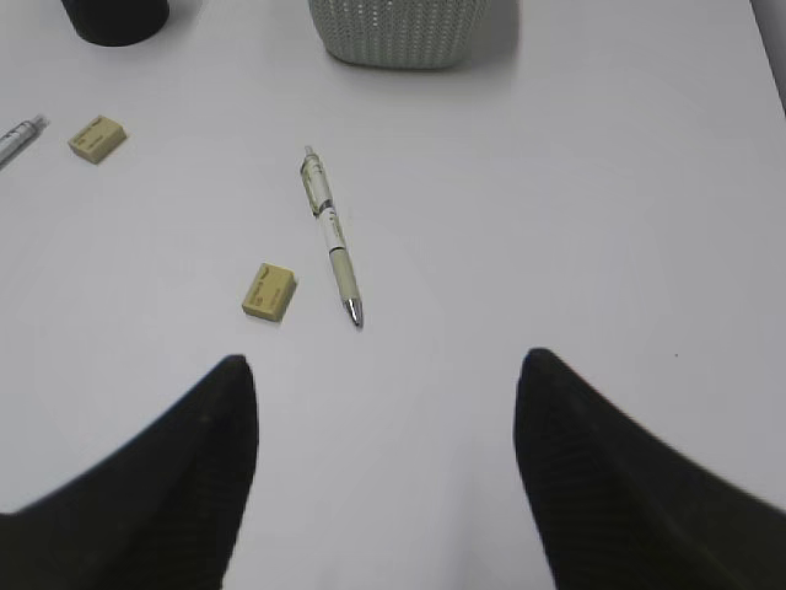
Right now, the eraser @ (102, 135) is 386 millimetres from the gripper tips.
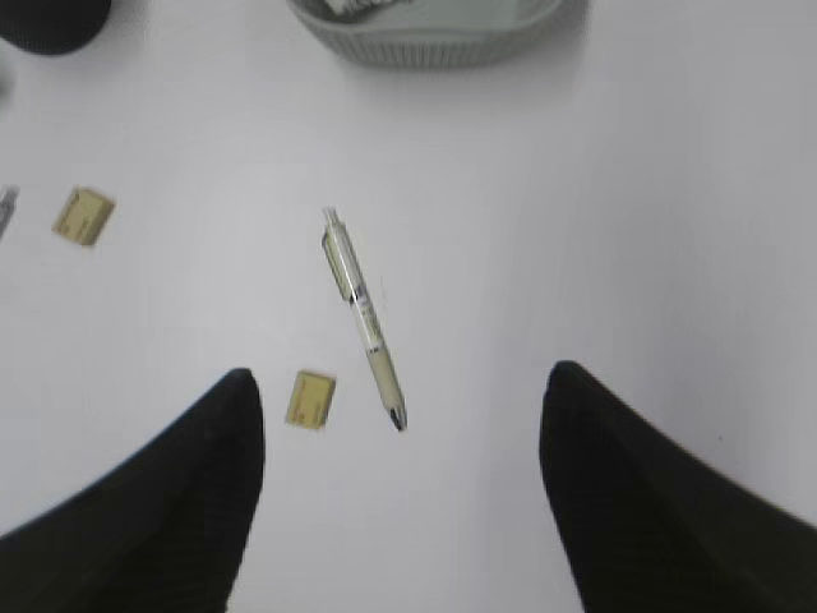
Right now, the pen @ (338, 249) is 268 millimetres from the gripper tips.
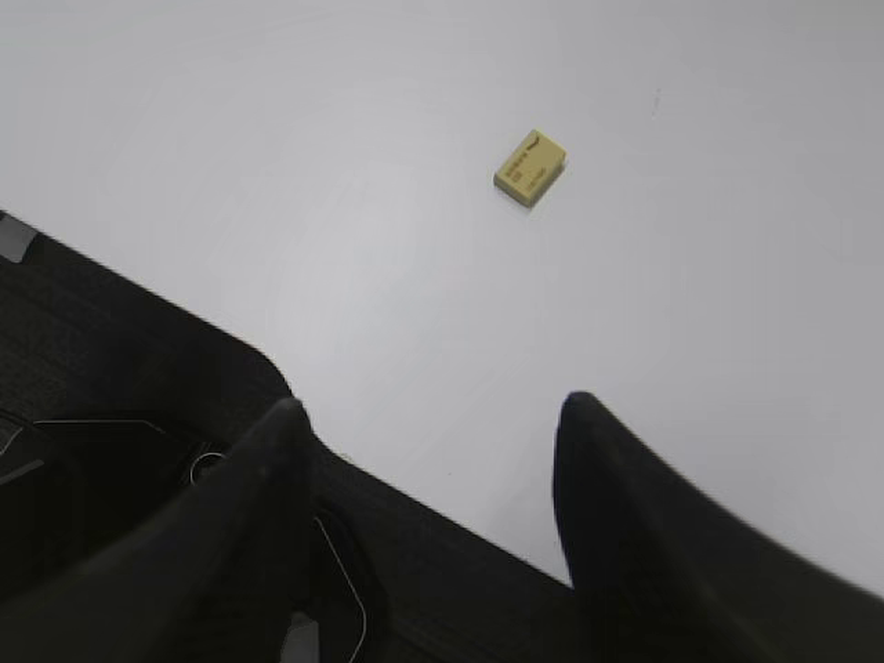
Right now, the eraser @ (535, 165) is 234 millimetres from the gripper tips.
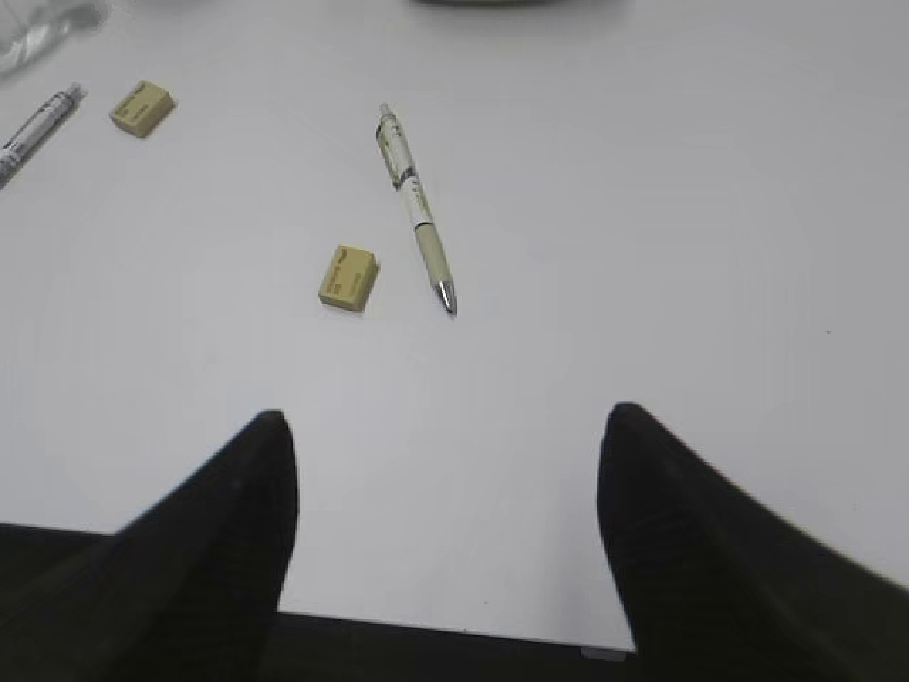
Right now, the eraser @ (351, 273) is 259 millimetres from the gripper tips.
